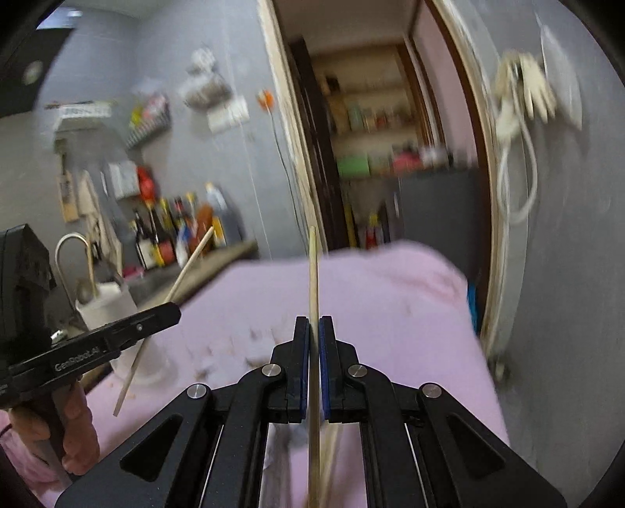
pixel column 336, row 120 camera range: 1810mm
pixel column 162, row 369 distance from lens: 225mm
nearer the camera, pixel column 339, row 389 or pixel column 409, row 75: pixel column 339, row 389
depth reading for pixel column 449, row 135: 1310mm
